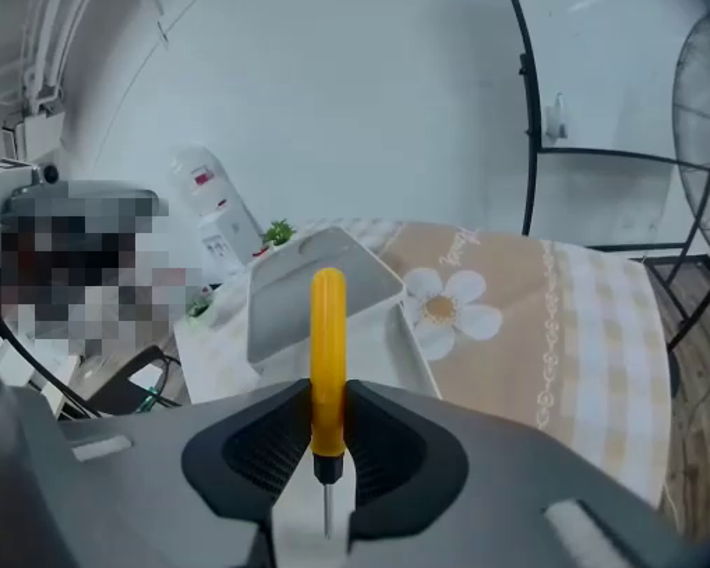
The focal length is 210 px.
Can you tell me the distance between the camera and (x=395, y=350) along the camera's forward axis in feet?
0.83

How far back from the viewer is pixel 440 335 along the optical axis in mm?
267

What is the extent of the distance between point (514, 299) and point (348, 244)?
0.27m

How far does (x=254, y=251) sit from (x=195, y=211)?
1.710 ft

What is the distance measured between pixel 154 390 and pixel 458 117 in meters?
2.15

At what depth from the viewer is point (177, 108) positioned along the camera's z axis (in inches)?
32.95

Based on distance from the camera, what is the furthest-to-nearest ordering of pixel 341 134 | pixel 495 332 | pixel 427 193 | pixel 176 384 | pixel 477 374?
pixel 176 384 → pixel 427 193 → pixel 341 134 → pixel 495 332 → pixel 477 374

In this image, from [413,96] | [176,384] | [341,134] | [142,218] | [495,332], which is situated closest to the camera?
[142,218]

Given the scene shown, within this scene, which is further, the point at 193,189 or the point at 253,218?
the point at 253,218

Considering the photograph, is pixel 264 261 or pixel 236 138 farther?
pixel 236 138

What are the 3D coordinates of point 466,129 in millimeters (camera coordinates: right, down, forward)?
(500, -667, 746)

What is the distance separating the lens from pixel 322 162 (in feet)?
3.31

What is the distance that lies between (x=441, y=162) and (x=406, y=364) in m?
0.99

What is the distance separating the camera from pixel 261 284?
330 mm

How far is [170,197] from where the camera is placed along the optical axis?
133.0 cm

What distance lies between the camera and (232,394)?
10.72 inches

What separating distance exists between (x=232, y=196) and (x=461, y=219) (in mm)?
1444

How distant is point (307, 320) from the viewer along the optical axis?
0.23 metres

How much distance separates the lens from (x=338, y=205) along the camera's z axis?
1.17 metres

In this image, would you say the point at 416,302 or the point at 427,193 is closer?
the point at 416,302

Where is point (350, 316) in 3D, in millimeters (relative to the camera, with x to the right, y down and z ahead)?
(-4, 34, 219)

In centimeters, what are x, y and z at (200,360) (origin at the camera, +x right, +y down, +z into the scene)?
(-30.8, 15.7, 34.6)

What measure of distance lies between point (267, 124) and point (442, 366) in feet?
4.23
